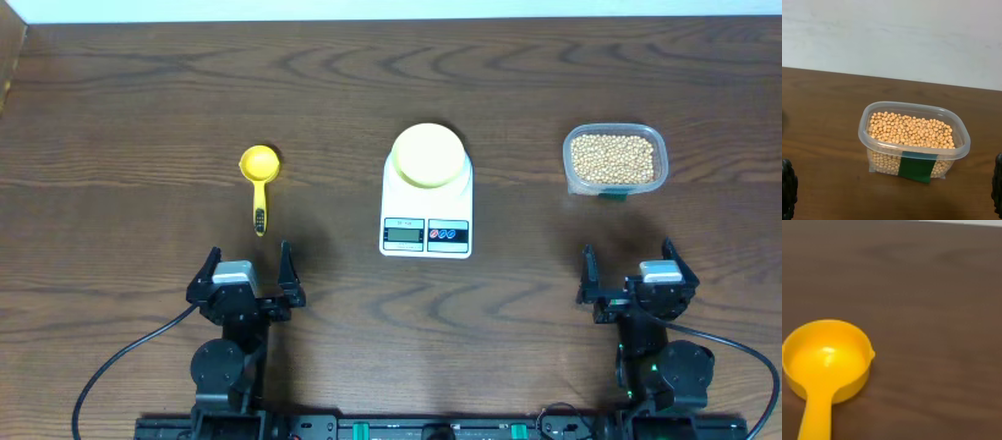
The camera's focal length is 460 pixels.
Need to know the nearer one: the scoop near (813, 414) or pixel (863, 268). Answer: the scoop near (813, 414)
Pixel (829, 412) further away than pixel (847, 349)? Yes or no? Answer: no
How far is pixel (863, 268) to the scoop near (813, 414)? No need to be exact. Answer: approx. 218 mm
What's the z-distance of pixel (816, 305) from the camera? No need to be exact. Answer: approx. 422 mm
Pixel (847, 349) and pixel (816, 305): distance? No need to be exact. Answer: approx. 89 mm
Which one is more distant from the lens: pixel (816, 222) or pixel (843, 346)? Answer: pixel (816, 222)
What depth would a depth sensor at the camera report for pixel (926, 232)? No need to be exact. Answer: approx. 562 mm
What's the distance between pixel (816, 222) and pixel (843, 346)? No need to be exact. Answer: approx. 273 mm
